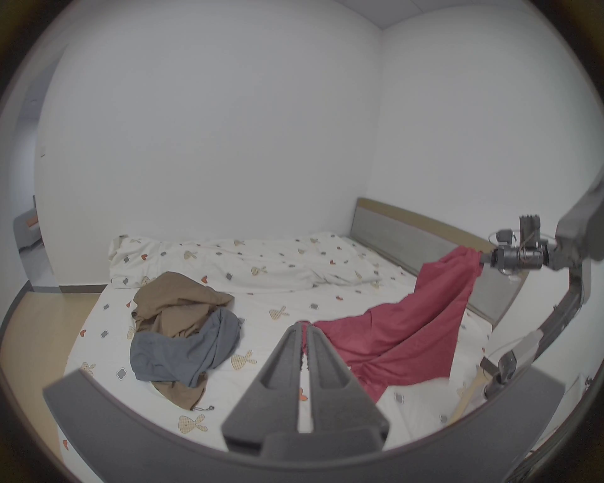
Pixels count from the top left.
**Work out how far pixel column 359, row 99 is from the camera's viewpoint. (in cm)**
114.7 centimetres.

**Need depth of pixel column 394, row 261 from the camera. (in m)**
1.234 metres.

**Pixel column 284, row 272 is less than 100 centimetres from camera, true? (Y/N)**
Y.

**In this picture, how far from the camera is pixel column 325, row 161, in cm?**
126.2 centimetres.

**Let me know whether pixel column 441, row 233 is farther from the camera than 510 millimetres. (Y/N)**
Y.

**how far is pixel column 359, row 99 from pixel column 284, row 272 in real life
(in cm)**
161.7 centimetres.

